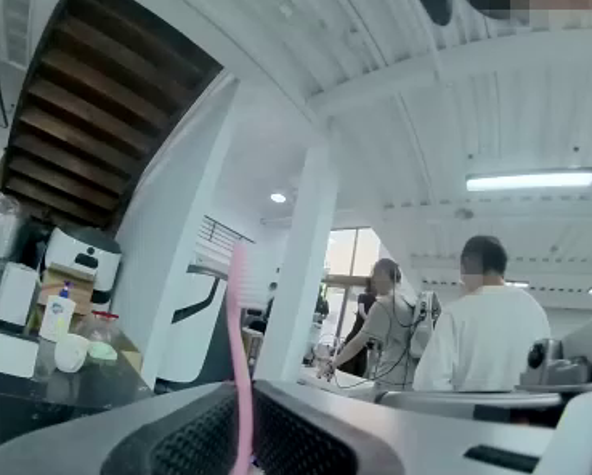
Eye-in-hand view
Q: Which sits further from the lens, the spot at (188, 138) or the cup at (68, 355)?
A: spot at (188, 138)
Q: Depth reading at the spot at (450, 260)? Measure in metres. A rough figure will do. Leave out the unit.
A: 4.3
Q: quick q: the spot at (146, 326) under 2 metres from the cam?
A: yep
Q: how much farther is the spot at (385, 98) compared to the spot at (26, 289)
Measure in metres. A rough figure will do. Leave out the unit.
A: 1.1
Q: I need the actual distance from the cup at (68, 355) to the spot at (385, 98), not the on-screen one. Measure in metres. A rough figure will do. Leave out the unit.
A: 2.4
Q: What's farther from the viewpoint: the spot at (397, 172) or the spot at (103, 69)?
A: spot at (397, 172)
